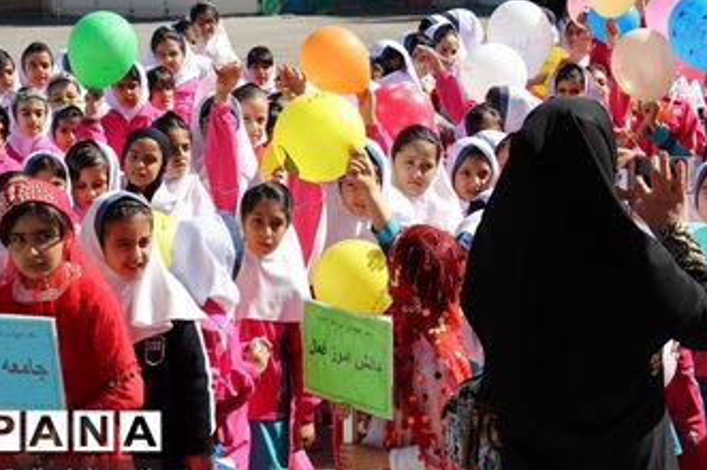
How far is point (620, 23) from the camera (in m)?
10.531
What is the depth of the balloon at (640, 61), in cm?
722.3
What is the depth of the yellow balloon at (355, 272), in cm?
452.3
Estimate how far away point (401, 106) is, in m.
7.477
